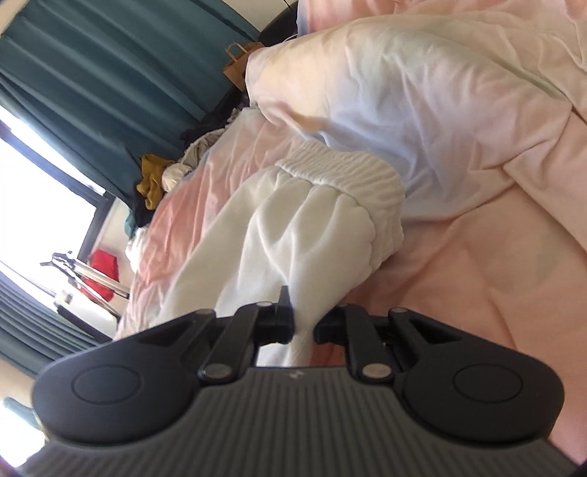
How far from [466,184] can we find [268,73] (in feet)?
1.38

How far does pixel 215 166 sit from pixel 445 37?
0.48 m

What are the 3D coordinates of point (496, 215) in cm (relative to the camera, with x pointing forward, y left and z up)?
(15.1, -13.6, 0.8)

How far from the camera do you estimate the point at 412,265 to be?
0.611 feet

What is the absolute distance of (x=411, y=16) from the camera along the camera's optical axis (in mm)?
229

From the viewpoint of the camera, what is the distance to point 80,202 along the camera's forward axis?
1.44m

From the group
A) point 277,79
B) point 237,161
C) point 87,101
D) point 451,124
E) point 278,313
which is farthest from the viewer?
point 87,101

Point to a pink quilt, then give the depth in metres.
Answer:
(477, 275), 0.145 metres

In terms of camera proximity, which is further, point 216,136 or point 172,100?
point 172,100

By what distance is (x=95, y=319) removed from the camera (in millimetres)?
968

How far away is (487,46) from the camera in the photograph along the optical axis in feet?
0.53

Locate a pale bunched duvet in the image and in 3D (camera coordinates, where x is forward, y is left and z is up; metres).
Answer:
(403, 91), at (0.222, -0.099, 0.128)

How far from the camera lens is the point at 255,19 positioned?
142.8 cm

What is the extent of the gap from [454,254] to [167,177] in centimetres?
118.3

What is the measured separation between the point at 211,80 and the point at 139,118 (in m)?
0.51

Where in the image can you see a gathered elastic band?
(341, 169)

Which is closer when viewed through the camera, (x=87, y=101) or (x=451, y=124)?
(x=451, y=124)

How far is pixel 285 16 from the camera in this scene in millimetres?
1170

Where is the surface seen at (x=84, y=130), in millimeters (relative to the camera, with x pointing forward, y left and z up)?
(1144, 1237, 564)

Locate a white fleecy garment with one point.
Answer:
(286, 228)

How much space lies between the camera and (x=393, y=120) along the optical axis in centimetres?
25.1
